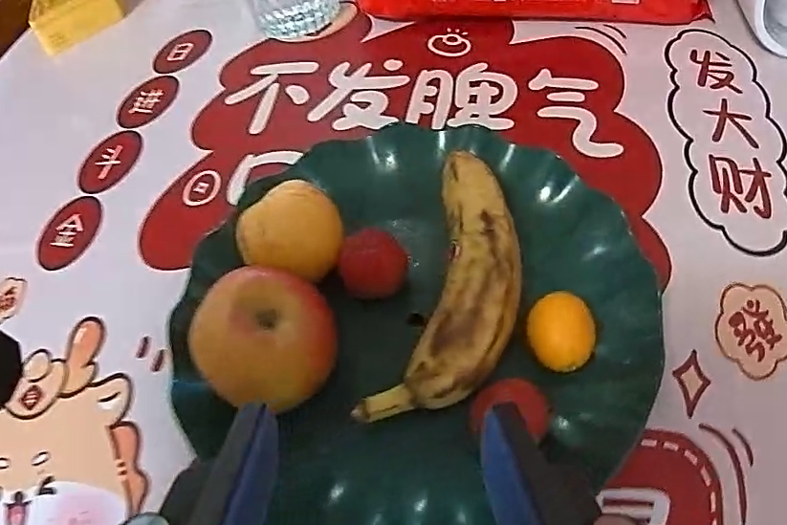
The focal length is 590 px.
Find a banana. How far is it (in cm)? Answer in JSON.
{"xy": [469, 330], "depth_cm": 24.6}
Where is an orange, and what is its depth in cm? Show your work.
Location: (558, 330)
Opposite edges: (561, 292), (561, 372)
Size in pixels = 372 - 292 = 80 px
True size ≈ 3.6 cm
Depth = focal length × true size / size in pixels = 590 × 3.6 / 80 = 26.6 cm
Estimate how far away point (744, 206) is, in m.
0.301
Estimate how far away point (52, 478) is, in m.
0.272
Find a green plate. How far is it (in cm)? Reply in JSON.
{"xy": [394, 493], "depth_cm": 24.1}
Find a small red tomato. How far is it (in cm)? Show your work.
Location: (373, 260)
Opposite edges: (357, 233), (389, 297)
Size in pixels = √((389 - 357)² + (297 - 233)²) = 72 px
True size ≈ 3.5 cm
Depth = focal length × true size / size in pixels = 590 × 3.5 / 72 = 28.7 cm
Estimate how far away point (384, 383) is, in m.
0.271
